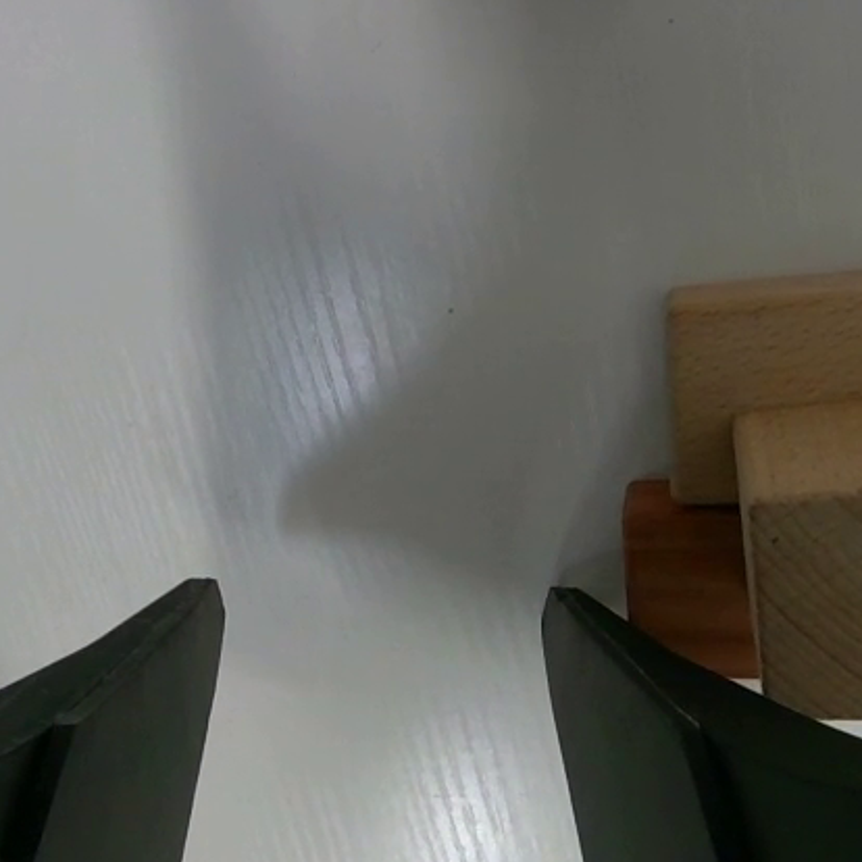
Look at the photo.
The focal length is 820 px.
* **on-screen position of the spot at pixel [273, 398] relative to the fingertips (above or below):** above
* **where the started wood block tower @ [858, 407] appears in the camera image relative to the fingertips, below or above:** above
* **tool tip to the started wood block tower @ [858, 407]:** 8.4 cm
